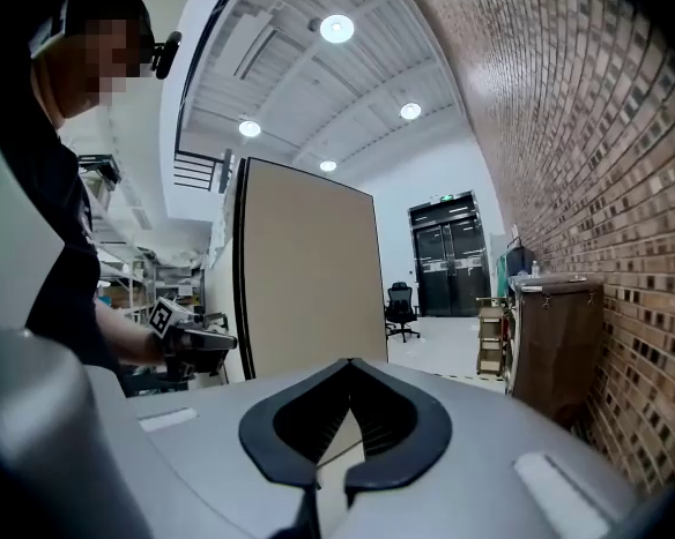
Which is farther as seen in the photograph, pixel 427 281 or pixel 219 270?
pixel 427 281

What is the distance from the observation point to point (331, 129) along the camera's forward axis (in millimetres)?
4369

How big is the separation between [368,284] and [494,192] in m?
4.376

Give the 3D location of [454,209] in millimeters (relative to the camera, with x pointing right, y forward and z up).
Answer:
(2978, 3800, 1569)

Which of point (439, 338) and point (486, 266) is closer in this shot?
point (439, 338)

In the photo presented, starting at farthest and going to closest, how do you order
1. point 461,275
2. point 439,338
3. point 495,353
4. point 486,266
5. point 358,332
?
1. point 461,275
2. point 486,266
3. point 439,338
4. point 495,353
5. point 358,332

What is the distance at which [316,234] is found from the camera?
94.1 cm

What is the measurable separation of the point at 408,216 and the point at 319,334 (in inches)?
184.83

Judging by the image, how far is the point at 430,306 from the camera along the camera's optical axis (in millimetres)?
4279

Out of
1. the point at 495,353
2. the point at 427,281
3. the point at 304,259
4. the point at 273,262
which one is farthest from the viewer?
the point at 427,281

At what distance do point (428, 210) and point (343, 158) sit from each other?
12.134 ft

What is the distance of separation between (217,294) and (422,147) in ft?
19.422

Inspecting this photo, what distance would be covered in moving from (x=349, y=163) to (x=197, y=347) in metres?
7.002

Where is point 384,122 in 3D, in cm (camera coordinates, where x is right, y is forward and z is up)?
(133.7, 427.4, 445.4)

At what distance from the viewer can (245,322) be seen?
2.251 feet

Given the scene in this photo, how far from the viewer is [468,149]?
3.329 m

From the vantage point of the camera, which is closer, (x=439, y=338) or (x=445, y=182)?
(x=439, y=338)

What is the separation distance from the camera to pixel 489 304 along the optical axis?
6.280 feet

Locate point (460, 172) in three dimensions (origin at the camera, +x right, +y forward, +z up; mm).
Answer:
(3125, 3561, 2544)

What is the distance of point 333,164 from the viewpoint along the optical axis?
207.39 inches

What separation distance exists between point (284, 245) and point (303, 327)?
41.1 centimetres

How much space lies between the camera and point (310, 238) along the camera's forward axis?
36.13 inches

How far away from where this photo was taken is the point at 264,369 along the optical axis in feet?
2.267
